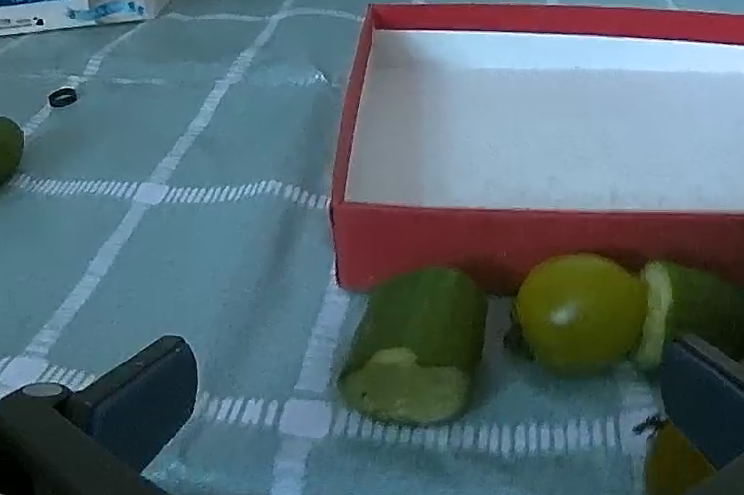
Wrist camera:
Question: Would you say the green round fruit at [581, 309] is wider than 10 millimetres? Yes or no?
Answer: Yes.

Question: What's the range from the camera to the shallow red box at [505, 137]?
Answer: 316 millimetres.

